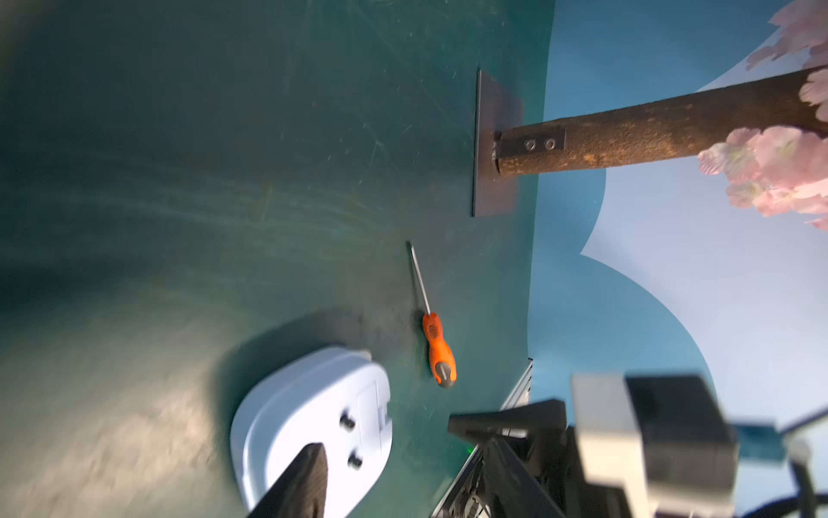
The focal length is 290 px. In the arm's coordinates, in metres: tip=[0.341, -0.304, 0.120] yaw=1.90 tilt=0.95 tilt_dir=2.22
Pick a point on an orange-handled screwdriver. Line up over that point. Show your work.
Orange-handled screwdriver: pixel (441, 358)
Where the gripper would land: (254, 352)
Offset right in the picture ≈ 0.167 m
Offset up in the picture ≈ -0.064 m
Picture right, in the arm's axes = (cos(yaw), sin(yaw)) = (cos(1.90), sin(1.90)) = (-0.323, 0.946)
Picture up, in the arm's axes = (-sin(yaw), cos(yaw)) = (-0.946, -0.323)
Move = offset right × picture right + offset up × picture up = 0.167 × (-0.323, 0.946) + (-0.064) × (-0.946, -0.323) = (0.007, 0.179) m
New position = tip + move = (0.341, -0.304) + (0.007, 0.179) = (0.348, -0.125) m
Distance to move = √(0.007² + 0.179²) = 0.179 m
Lined up before the move (within 0.02 m)? 0.179 ≥ 0.02, so no
